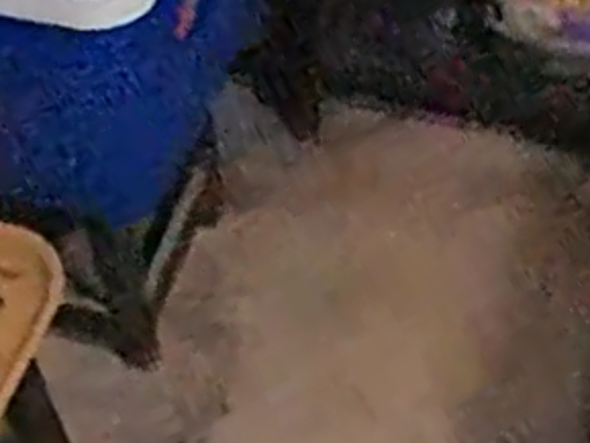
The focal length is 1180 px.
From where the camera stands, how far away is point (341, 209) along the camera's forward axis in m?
1.508

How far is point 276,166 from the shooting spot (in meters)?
1.507

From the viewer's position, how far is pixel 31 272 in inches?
44.14

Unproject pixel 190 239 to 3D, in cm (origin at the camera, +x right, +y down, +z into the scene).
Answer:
(-12.8, 2.3, 150.2)

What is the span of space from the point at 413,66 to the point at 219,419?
0.536 meters

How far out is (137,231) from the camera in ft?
4.838

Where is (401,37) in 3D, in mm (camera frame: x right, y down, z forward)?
(145, -250, 1591)

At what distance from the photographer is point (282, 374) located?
1.540 metres

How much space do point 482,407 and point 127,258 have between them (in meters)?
0.480

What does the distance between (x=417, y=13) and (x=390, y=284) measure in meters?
0.373

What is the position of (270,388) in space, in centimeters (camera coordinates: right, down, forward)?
(-3.0, 21.6, 154.1)

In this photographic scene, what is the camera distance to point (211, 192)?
1487mm

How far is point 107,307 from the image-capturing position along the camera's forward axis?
1.508 metres

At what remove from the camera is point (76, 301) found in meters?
1.496

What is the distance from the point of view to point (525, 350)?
1494mm
